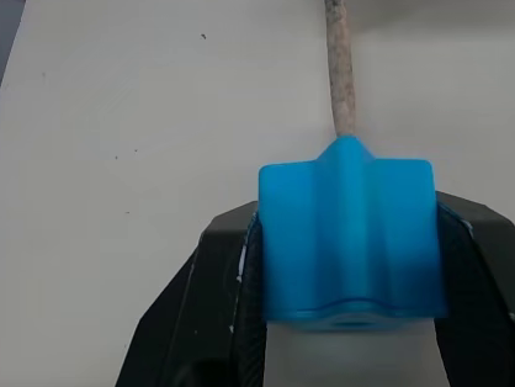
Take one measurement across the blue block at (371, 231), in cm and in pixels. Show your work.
Real size ≈ 2.9 cm
Endpoints: (264, 238), (436, 228)
Size in pixels = √((436 - 264)² + (238 - 228)²) = 172 px
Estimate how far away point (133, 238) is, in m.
0.103
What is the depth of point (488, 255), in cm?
6.7
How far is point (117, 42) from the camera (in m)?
0.124
